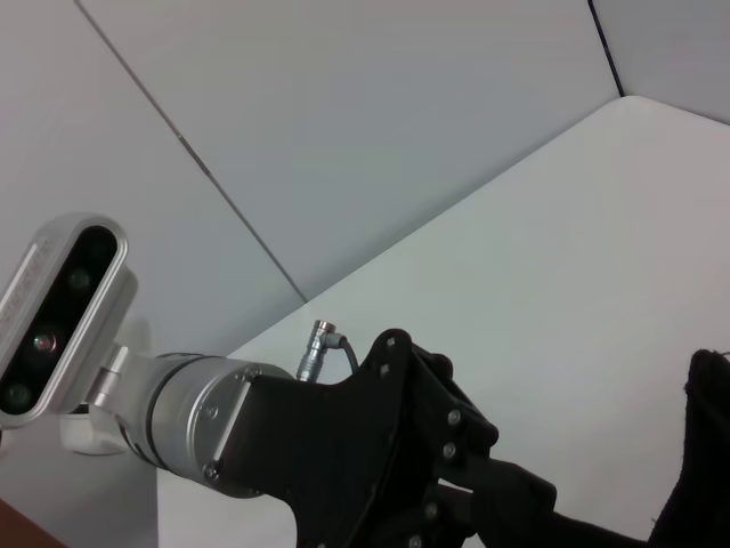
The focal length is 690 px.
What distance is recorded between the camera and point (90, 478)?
760mm

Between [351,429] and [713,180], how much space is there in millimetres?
475

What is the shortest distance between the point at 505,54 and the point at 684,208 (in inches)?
10.06

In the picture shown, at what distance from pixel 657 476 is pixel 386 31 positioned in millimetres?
461

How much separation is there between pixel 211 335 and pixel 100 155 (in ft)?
0.705

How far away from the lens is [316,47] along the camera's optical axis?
646 millimetres

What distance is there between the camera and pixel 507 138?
29.35 inches

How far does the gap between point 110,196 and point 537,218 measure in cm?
39.7

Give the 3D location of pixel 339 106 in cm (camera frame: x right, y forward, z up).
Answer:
(-3.2, 67.5, 16.5)

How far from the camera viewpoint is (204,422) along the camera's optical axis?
271 millimetres

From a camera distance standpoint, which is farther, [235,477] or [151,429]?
[151,429]

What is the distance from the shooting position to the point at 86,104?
607mm

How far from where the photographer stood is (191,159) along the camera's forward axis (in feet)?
2.138

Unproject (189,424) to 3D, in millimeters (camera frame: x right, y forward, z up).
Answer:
(-71, 271, -58)

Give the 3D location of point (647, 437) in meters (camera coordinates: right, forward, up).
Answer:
(0.164, 0.417, -0.097)

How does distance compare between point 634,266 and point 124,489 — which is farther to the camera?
point 124,489

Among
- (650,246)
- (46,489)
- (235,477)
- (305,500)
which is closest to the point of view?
(305,500)

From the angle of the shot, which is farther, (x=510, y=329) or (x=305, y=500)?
(x=510, y=329)

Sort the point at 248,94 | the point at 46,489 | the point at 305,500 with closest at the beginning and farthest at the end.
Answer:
the point at 305,500 → the point at 248,94 → the point at 46,489

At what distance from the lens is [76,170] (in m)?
0.626

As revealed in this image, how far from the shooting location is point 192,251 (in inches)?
27.16

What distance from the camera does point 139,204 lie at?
656mm

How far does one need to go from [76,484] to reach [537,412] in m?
0.538
